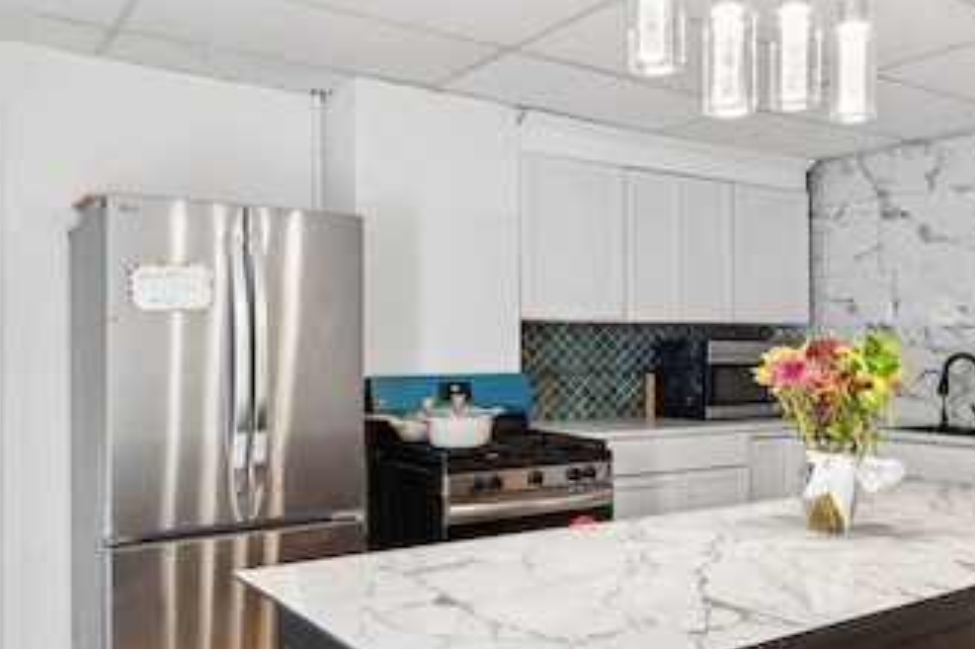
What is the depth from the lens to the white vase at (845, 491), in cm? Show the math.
Opposite edges: (804, 475), (906, 475)
Real size parallel to the image plane ≈ 23.8 cm
Apparent size = 906 - 804 = 102 px
Focal length ≈ 960 px
Distance = focal length · real size / apparent size = 960 · 23.8 / 102 = 224.0 cm
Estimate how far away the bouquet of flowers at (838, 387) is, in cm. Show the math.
Opposite edges: (754, 379), (904, 379)
Real size parallel to the image plane ≈ 35.0 cm
Apparent size = 904 - 754 = 150 px
Distance = focal length · real size / apparent size = 960 · 35.0 / 150 = 224.0 cm
